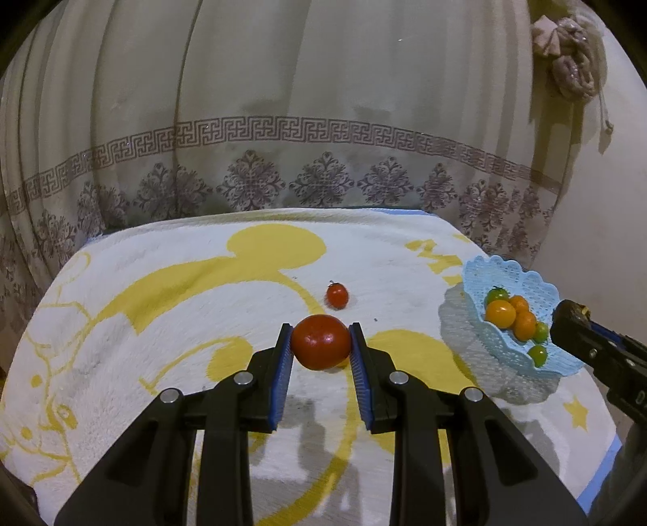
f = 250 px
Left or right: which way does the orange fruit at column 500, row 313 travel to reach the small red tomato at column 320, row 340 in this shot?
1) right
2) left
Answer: 2) left
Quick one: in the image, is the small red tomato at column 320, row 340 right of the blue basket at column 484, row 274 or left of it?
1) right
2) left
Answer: 2) left
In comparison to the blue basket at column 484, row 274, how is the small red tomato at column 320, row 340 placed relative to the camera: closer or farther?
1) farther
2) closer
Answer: 2) closer
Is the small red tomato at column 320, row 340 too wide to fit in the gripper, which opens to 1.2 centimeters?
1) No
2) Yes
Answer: 2) Yes
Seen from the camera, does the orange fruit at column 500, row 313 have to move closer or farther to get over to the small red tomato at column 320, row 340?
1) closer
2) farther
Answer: 1) closer
